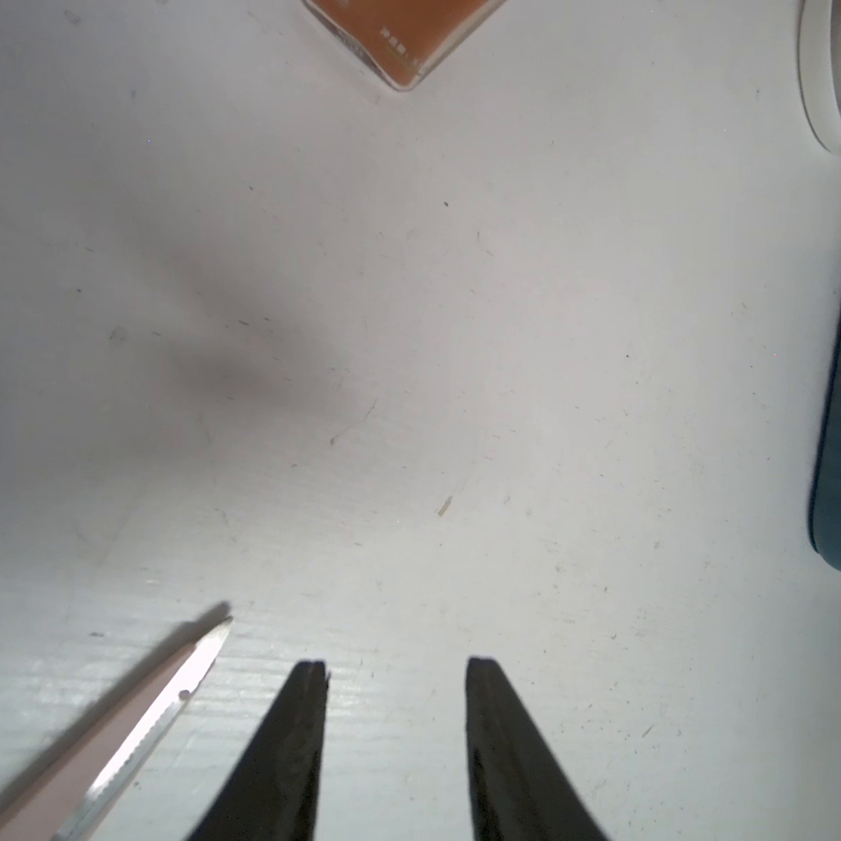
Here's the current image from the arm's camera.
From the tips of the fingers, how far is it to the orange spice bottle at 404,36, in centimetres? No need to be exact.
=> About 15 centimetres.
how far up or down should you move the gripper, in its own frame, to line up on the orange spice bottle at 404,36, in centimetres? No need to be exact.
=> 12 centimetres up.
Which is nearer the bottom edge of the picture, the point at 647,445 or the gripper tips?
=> The gripper tips.
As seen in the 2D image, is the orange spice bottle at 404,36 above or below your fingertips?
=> Above.
